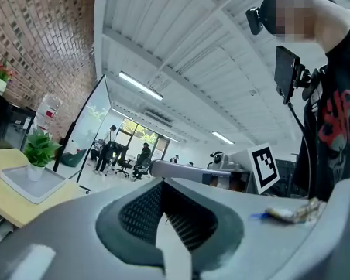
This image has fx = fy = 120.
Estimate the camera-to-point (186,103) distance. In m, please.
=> approximately 3.30m
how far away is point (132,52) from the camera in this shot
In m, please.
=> approximately 1.77m
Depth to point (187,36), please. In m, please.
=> approximately 1.37m
